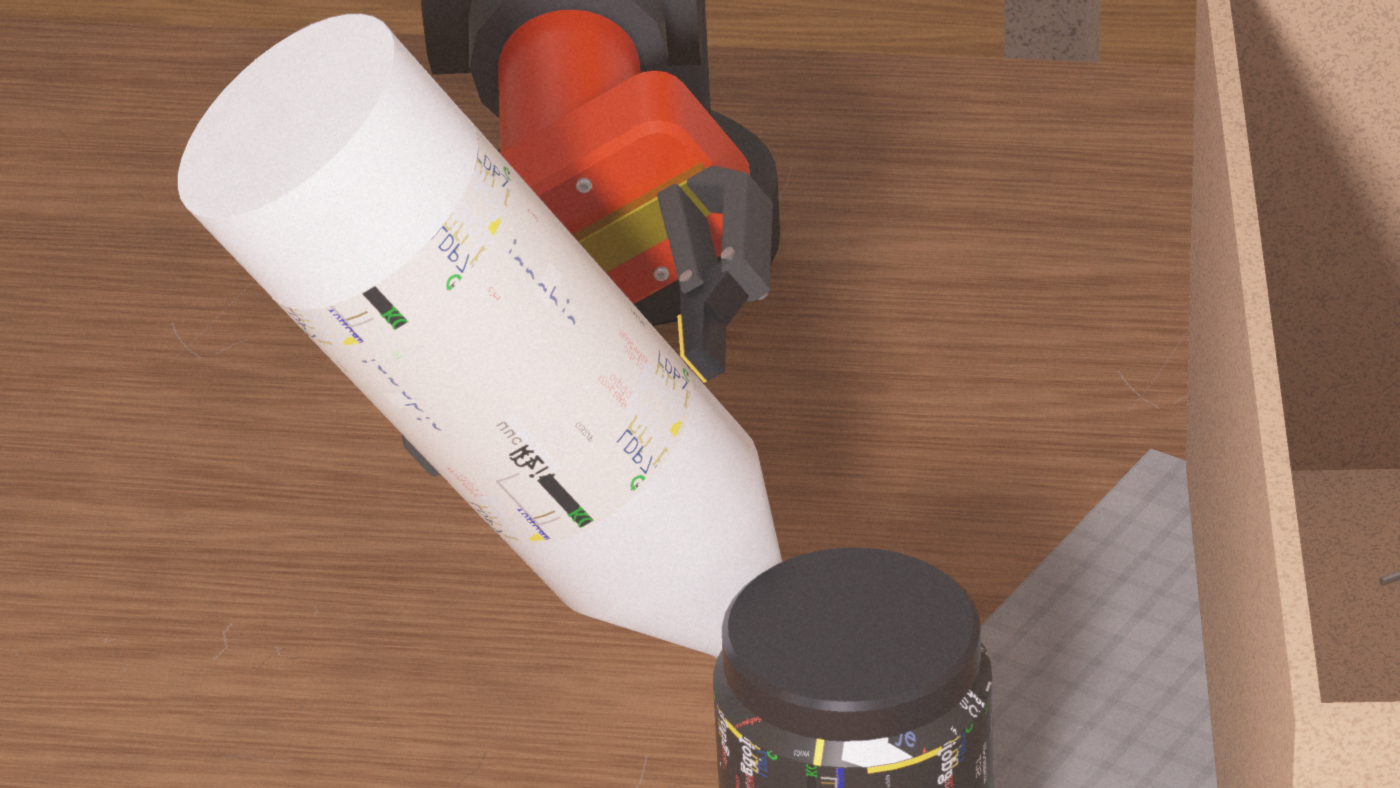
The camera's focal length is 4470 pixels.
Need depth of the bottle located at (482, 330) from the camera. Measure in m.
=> 1.27 metres
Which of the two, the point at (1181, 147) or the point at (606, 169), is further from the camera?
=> The point at (1181, 147)
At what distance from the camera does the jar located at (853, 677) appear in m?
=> 1.28 metres
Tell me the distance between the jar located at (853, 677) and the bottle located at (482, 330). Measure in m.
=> 0.15 metres
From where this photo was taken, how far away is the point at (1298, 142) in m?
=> 1.49 metres
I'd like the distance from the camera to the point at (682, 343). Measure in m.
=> 1.34 metres
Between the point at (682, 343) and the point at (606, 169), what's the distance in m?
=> 0.08 metres
